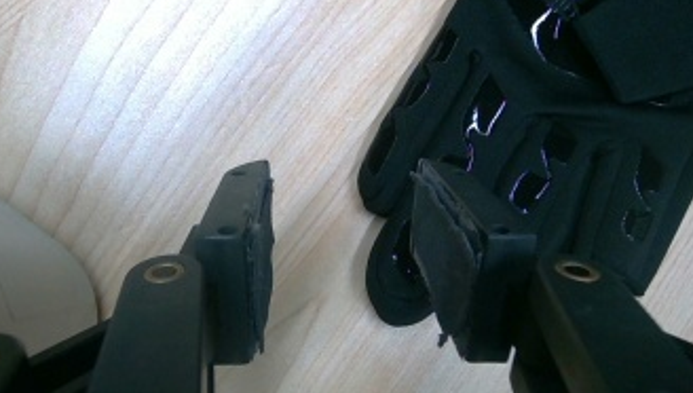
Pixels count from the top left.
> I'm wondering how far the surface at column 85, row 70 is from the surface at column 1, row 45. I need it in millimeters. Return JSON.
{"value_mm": 29}
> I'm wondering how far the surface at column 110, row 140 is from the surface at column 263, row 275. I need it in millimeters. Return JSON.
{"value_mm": 85}
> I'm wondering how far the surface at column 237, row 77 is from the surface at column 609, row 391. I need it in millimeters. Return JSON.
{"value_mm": 132}
